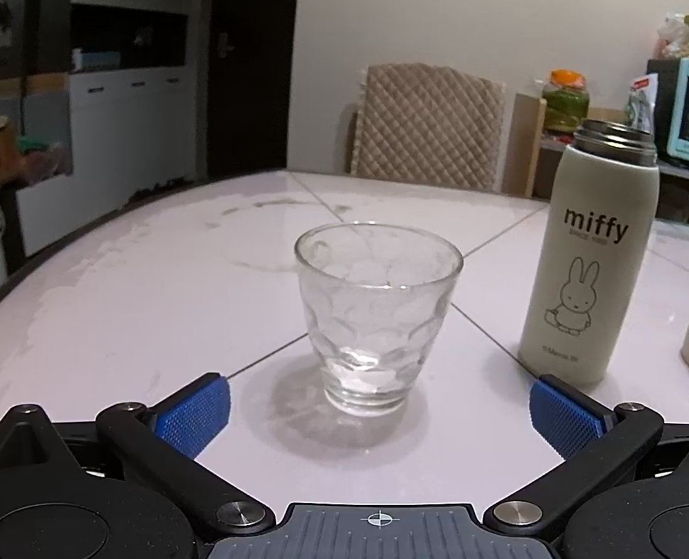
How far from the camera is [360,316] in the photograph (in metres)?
0.215

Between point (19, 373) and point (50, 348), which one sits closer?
point (19, 373)

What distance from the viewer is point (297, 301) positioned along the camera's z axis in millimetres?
374

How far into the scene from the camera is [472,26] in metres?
1.275

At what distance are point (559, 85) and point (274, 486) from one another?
4.401 ft

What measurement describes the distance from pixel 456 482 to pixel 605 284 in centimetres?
14.1

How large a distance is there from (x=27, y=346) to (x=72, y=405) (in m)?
0.086

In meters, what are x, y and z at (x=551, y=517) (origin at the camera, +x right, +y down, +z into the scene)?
(0.031, 0.038, 0.062)

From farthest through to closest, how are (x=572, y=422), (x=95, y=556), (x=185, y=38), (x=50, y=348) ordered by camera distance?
(x=185, y=38), (x=50, y=348), (x=572, y=422), (x=95, y=556)

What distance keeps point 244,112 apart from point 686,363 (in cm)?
314.5

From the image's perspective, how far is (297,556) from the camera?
58 millimetres

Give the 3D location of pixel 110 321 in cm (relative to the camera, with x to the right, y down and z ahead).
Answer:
(-17.7, 3.3, 32.5)

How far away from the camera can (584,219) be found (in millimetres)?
241

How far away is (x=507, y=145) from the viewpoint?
1.401 m

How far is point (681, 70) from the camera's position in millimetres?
936

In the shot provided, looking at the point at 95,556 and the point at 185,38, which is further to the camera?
the point at 185,38

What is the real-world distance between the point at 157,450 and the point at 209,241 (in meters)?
0.412

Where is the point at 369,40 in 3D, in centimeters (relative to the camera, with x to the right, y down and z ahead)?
(6.8, -76.0, 136.8)

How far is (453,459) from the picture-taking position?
0.755 ft

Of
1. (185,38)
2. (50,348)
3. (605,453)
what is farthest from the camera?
(185,38)

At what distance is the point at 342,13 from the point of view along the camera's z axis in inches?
53.11

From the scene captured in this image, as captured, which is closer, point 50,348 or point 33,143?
point 50,348

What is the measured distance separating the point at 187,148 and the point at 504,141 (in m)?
2.305
